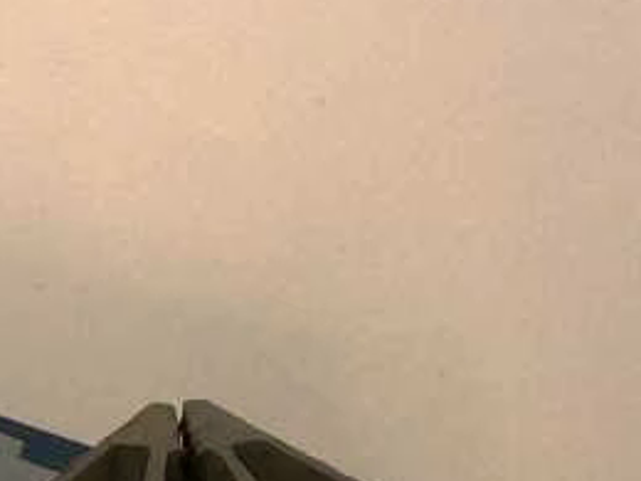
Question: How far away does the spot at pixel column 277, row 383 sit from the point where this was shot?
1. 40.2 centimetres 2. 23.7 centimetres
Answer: 1.

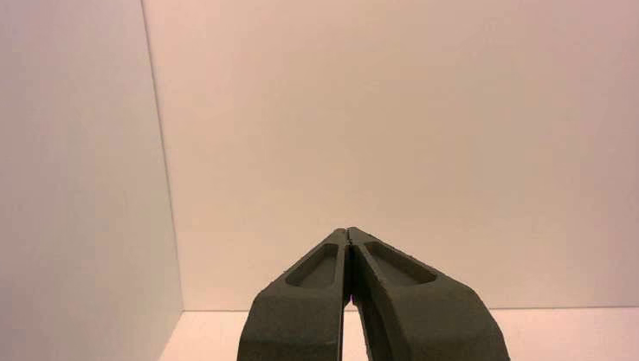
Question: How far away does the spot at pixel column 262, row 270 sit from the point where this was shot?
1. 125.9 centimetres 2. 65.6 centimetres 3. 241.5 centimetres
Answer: 2.

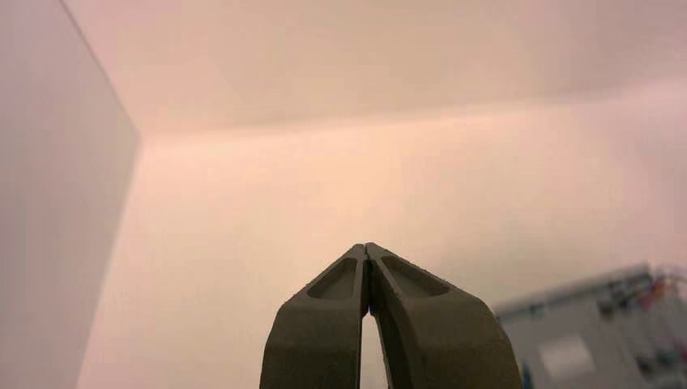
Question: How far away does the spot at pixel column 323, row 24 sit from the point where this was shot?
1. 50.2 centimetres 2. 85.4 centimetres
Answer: 1.

